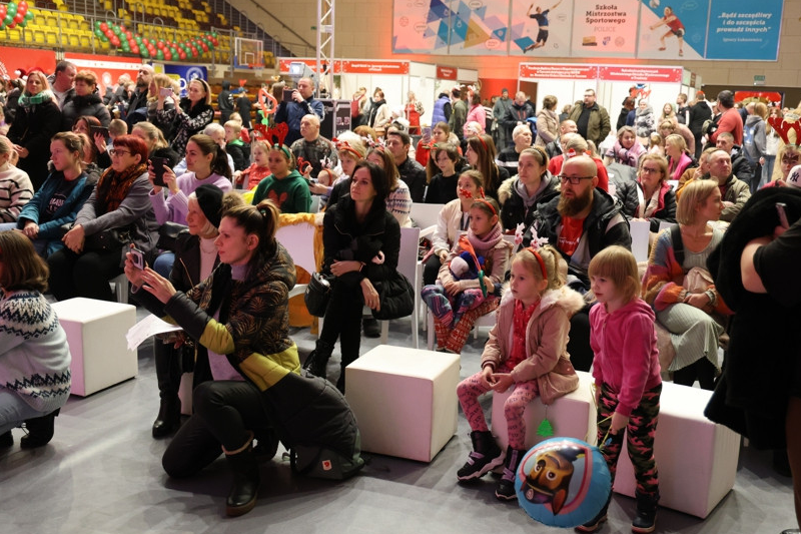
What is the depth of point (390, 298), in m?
4.199
